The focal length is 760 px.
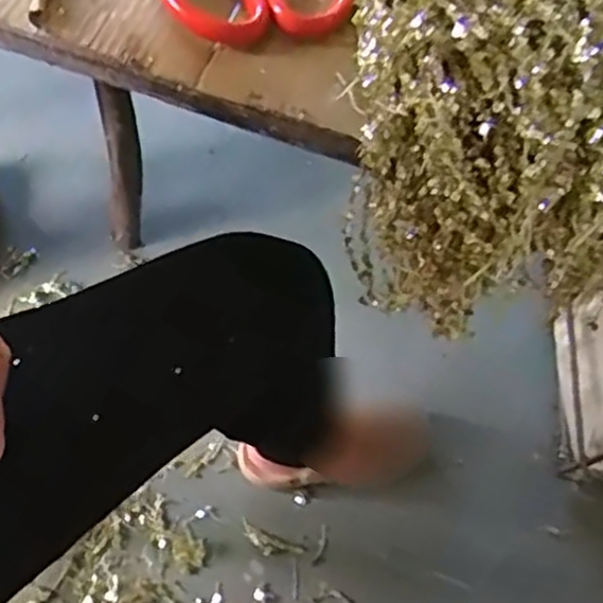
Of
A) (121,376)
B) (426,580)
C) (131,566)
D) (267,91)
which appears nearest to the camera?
(267,91)

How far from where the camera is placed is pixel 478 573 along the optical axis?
920 millimetres

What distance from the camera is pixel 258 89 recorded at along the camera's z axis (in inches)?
16.10

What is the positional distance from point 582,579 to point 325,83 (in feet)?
2.394

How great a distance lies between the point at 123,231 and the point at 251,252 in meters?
0.509

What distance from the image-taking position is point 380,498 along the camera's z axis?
92.7 centimetres

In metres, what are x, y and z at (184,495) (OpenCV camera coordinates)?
(-0.139, 0.227, 0.874)

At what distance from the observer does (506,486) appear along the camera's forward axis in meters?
0.950

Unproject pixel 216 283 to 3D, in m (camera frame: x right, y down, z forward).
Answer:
(-0.056, -0.011, 0.485)

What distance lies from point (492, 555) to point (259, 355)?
22.36 inches

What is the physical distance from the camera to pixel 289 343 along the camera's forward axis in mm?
492

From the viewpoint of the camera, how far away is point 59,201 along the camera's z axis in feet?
3.183

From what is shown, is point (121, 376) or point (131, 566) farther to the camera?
point (131, 566)

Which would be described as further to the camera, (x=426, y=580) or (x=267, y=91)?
(x=426, y=580)

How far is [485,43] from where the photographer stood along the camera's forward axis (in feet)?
1.233

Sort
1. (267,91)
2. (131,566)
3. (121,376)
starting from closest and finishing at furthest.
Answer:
(267,91) < (121,376) < (131,566)

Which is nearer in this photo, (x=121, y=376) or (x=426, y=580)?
(x=121, y=376)

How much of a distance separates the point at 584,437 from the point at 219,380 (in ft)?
1.794

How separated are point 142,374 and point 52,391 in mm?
59

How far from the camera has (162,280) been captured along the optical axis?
482 mm

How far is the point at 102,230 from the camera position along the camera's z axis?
95.9 centimetres

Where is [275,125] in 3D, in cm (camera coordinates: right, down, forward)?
(-1.6, -9.3, 40.6)

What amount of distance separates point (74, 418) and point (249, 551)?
1.456ft
